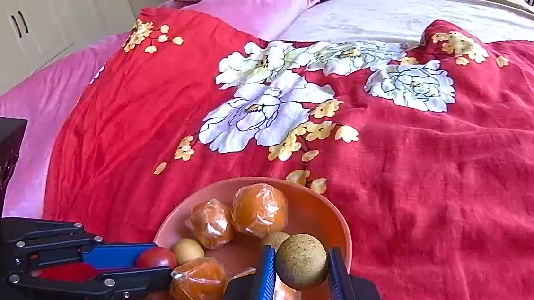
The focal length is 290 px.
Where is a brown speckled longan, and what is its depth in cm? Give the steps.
Position in the image: (300, 257)
Edge pixels: (299, 234), (302, 289)
Size in pixels = √((302 - 299)² + (289 - 234)²) = 55 px
Real size ≈ 2.3 cm
Depth = focal length · real size / size in pixels = 290 · 2.3 / 55 = 12.1 cm
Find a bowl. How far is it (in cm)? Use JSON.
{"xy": [313, 215], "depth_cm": 20.1}
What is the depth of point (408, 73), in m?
0.31
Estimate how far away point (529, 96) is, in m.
0.25
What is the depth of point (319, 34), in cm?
55.2
